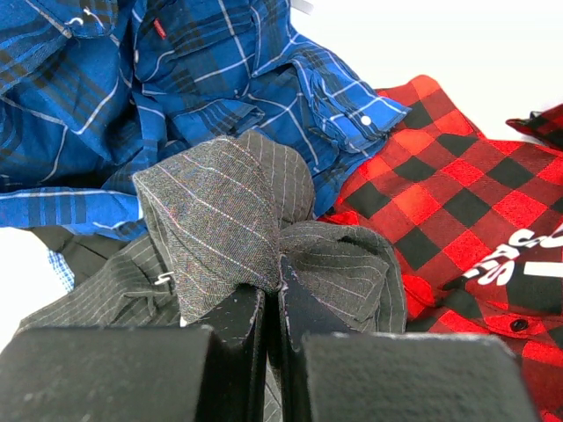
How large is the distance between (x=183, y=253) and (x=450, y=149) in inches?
17.04

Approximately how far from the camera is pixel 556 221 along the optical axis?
353 mm

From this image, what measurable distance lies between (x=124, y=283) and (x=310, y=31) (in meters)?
0.45

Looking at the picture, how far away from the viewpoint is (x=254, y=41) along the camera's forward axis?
0.43 metres

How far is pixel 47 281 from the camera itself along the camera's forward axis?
44.2 cm

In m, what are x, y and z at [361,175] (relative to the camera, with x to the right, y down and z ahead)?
(0.102, -0.049, 0.436)

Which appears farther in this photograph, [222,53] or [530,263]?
[222,53]

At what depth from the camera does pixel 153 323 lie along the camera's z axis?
16.05 inches

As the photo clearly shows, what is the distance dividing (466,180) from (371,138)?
0.13 metres

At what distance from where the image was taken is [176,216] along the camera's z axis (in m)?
0.12

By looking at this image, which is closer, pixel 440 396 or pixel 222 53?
pixel 440 396

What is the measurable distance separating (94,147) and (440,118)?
44.2cm

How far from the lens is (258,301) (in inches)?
3.71

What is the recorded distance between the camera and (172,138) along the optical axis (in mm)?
419

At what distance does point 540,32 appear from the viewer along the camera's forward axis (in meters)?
0.41

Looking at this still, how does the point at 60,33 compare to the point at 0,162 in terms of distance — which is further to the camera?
the point at 0,162

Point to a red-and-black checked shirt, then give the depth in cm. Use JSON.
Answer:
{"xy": [440, 194], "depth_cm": 40.9}

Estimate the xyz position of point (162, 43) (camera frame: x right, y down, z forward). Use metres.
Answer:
(-0.132, -0.189, 0.379)
